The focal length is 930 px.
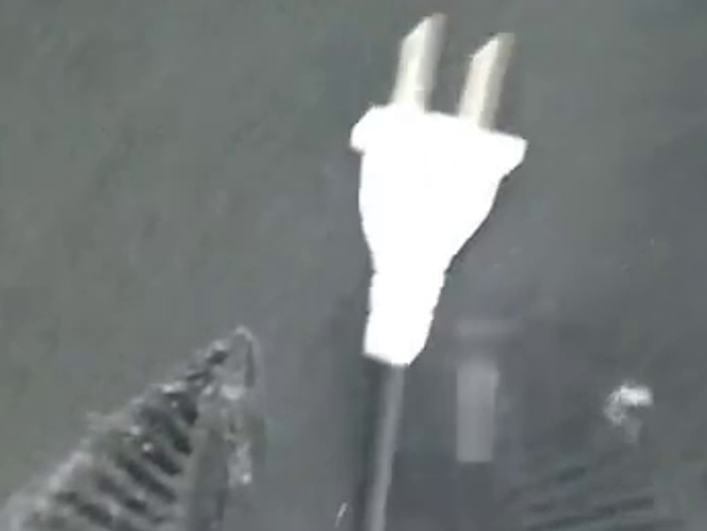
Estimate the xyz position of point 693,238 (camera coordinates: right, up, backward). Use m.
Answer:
(0.062, 0.005, -0.171)

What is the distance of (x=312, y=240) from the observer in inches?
6.16

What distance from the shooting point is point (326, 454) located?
165 mm

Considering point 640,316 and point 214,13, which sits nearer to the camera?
point 214,13

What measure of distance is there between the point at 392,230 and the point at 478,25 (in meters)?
0.04

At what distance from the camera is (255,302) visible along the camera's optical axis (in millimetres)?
157

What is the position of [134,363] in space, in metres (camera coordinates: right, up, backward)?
(-0.036, -0.016, -0.154)

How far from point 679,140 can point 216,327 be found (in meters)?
0.09

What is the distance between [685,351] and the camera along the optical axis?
0.17 meters

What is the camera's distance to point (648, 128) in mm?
165

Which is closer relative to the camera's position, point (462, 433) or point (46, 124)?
point (46, 124)

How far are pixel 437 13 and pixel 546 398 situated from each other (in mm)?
72

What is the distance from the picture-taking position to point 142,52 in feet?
0.47

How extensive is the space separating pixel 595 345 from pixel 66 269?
0.09 meters

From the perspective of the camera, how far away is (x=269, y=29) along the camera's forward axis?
148mm

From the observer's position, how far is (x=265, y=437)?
162 mm
